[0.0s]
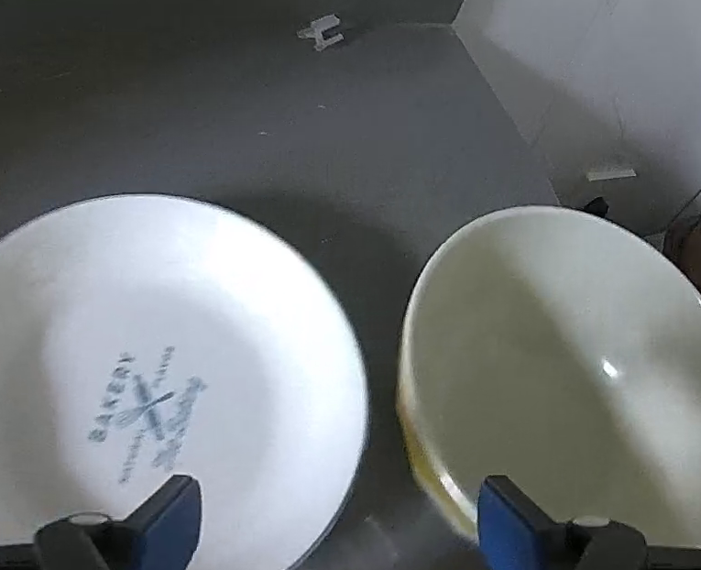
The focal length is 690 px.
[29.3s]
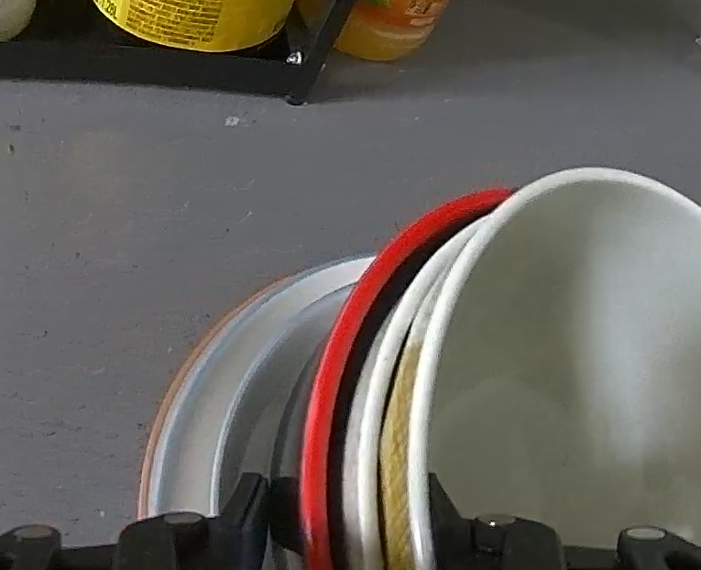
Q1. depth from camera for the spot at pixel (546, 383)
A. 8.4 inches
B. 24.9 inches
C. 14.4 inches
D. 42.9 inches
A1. A. 8.4 inches

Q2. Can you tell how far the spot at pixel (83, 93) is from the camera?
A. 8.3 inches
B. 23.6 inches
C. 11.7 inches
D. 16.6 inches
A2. C. 11.7 inches

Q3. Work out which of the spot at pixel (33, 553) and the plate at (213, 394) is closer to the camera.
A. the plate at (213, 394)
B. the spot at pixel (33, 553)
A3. B. the spot at pixel (33, 553)

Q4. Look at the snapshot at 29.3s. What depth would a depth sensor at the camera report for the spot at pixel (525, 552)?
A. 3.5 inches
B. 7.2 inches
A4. A. 3.5 inches

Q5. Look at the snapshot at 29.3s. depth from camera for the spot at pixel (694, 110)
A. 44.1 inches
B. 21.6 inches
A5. B. 21.6 inches

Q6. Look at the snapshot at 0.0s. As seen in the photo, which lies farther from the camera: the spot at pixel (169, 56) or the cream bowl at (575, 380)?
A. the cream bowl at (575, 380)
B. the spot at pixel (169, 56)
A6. B. the spot at pixel (169, 56)

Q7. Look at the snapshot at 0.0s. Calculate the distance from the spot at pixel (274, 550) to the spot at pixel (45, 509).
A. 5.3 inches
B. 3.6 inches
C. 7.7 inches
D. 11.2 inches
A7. B. 3.6 inches

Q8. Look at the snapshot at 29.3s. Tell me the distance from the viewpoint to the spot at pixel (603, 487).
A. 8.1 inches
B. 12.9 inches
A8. A. 8.1 inches

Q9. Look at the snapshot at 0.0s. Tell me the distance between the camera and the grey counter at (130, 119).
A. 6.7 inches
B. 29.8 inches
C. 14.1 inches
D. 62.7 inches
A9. C. 14.1 inches

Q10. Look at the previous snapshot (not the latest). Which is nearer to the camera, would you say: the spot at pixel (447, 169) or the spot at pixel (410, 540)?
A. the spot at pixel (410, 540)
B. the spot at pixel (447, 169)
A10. A. the spot at pixel (410, 540)

